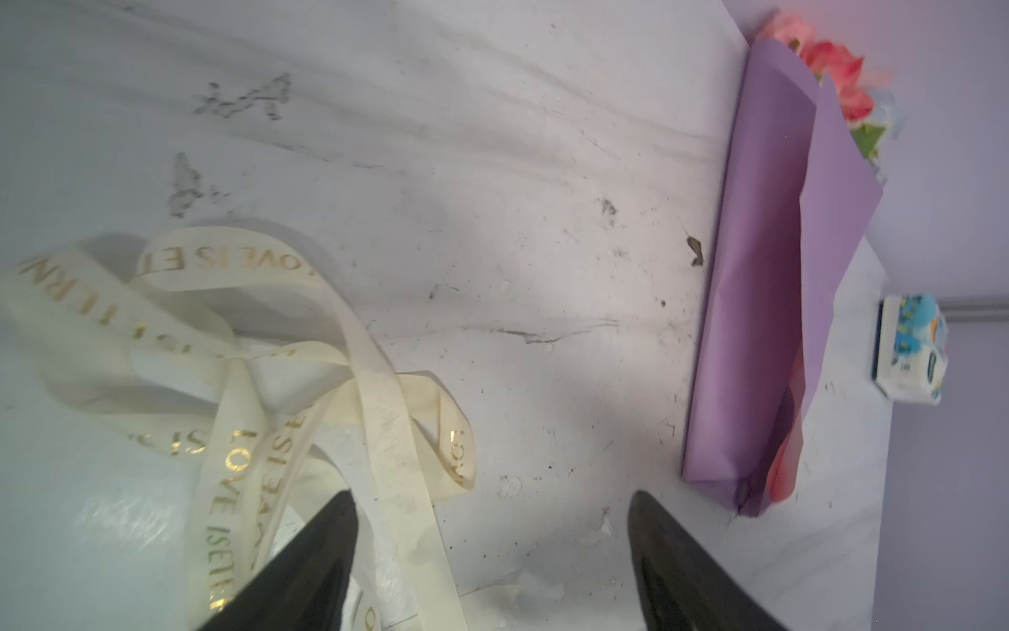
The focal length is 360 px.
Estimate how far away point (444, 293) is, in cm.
22.8
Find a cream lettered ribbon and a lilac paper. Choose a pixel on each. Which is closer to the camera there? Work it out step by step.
Cream lettered ribbon: pixel (85, 318), depth ≈ 15.0 cm
Lilac paper: pixel (814, 215), depth ≈ 34.2 cm
Depths: 15.0 < 34.2
Answer: cream lettered ribbon
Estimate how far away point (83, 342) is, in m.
0.150
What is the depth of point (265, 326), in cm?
18.1
